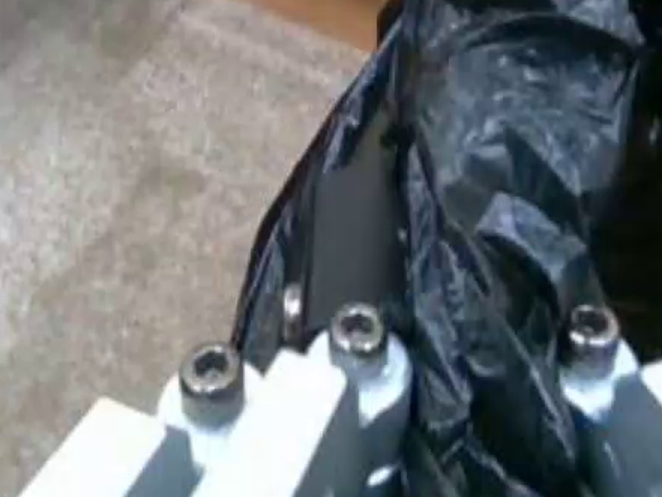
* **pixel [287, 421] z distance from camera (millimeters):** 85
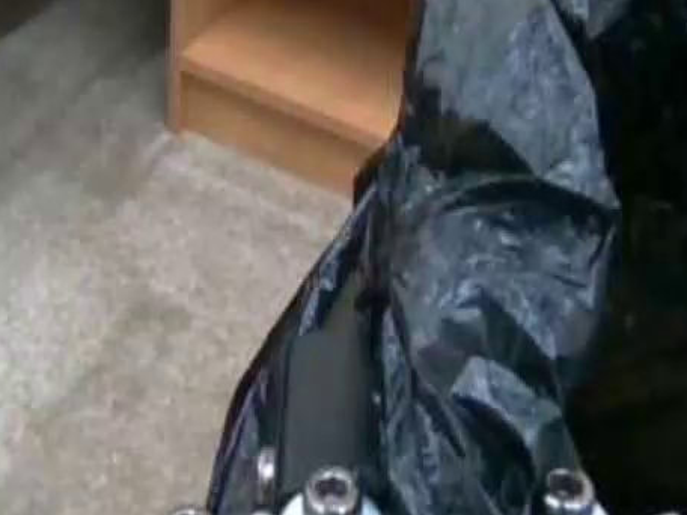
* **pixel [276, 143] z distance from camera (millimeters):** 762
